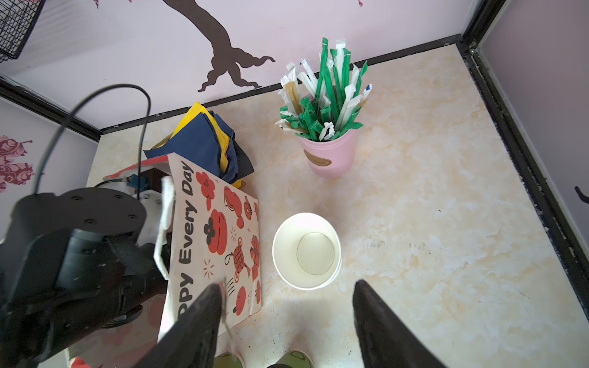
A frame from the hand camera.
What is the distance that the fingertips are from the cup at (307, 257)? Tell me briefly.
That's about 10.2 inches.
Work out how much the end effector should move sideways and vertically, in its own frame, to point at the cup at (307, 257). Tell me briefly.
Shift 1.5 inches right and 7.0 inches down.
